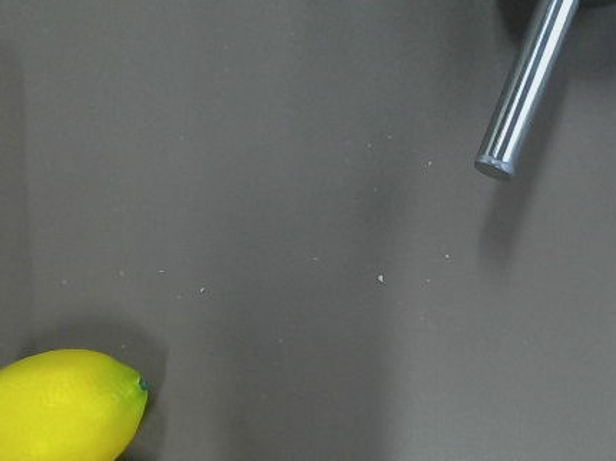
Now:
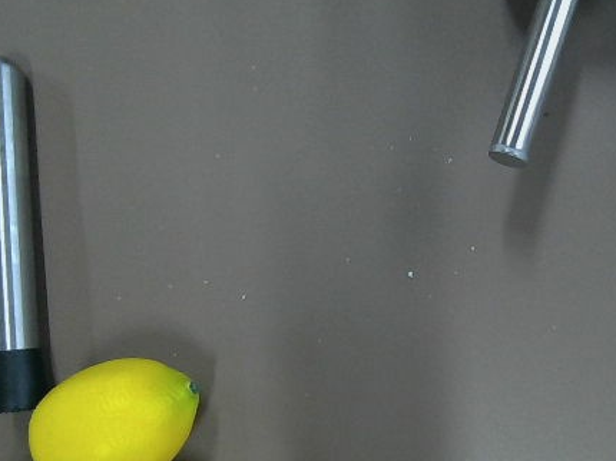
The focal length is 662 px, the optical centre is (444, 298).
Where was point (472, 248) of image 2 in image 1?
[445, 256]
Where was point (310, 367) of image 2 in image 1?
[268, 368]
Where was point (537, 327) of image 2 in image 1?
[507, 341]
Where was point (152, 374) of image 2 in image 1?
[98, 368]
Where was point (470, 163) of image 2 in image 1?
[449, 169]
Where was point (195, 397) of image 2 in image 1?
[144, 394]
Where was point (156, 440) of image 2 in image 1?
[100, 439]
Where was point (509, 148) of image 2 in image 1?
[495, 160]
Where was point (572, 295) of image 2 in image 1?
[544, 311]
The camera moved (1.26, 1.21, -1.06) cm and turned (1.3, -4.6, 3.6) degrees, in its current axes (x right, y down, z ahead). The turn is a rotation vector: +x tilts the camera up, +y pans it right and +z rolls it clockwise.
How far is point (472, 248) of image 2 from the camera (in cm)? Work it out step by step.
Match in image 1: (445, 256)
Lens distortion: small
Without the rotation = (445, 256) rotated by (-1.3, 4.6, -3.6) degrees = (496, 269)
Parallax in x = 496 - 472 = 24 px
Pixels from centre = 496 - 444 = 52 px
Depth = (focal length * move right - pixels from centre * move ahead) / parallax = (662 * 1.26 - 52 * (-1.06)) / 24 = (834.12 - (-55.12)) / 24 = 889.24 / 24 = 37.1 cm
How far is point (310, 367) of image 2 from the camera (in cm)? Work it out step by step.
Match in image 1: (268, 368)
Lens distortion: small
Without the rotation = (268, 368) rotated by (-1.3, 4.6, -3.6) degrees = (328, 391)
Parallax in y = 391 - 367 = 24 px
Pixels from centre = 391 - 298 = 93 px
Depth = (focal length * move down - pixels from centre * move ahead) / parallax = (662 * 1.21 - 93 * (-1.06)) / 24 = (801.02 - (-98.58)) / 24 = 899.6 / 24 = 37.5 cm
